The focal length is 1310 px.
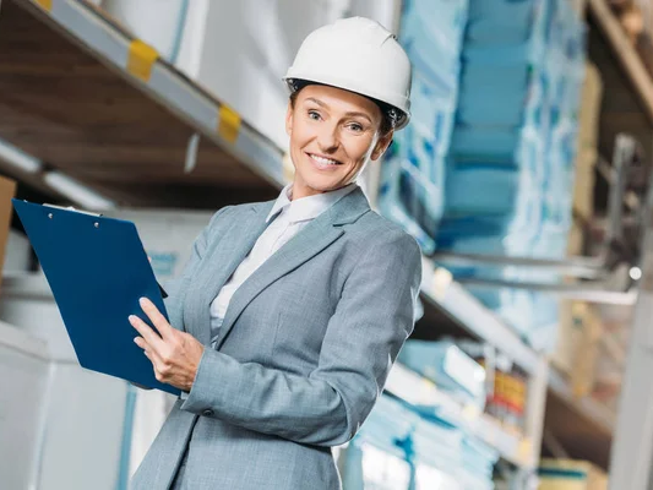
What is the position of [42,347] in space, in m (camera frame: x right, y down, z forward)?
(-0.58, 0.21, 2.67)

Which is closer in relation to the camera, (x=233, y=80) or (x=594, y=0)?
(x=233, y=80)

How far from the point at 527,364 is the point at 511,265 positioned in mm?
1155

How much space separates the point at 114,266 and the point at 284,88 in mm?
1890

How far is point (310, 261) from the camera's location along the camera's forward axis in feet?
5.53

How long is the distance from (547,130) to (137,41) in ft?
10.4

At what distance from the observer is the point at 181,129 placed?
3327mm

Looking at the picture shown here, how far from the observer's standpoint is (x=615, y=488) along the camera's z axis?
4933 millimetres

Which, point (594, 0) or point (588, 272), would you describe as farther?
point (594, 0)

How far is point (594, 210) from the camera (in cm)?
963

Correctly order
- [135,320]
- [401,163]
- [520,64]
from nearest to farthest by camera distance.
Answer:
[135,320]
[401,163]
[520,64]

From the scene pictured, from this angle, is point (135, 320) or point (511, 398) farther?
point (511, 398)

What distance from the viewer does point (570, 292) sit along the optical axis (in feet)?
16.9

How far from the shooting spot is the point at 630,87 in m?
7.95

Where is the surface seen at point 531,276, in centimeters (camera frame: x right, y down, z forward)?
(98, 15, 623)

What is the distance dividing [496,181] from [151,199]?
152cm

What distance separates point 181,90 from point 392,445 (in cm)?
165

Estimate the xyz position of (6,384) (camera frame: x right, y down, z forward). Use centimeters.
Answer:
(-61, 27, 250)

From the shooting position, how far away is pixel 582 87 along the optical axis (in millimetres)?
6665

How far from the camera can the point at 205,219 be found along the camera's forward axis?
350 cm

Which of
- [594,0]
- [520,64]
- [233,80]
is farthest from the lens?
[594,0]

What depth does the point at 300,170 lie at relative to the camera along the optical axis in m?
1.75

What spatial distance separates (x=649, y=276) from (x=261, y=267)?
3705 mm
